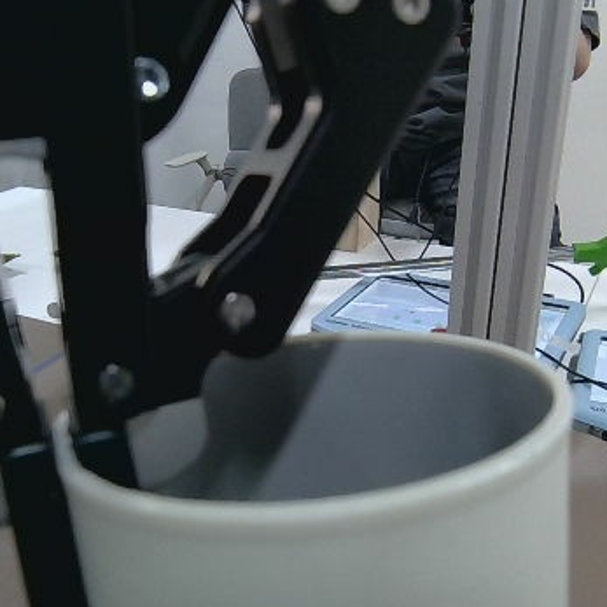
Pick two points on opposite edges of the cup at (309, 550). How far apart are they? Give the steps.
Physical size ≈ 7.8 cm
Endpoints: (81, 550), (569, 550)
Size in pixels = 569 - 81 = 488 px
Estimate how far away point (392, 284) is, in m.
1.112
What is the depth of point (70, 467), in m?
0.125
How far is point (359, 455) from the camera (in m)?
0.184
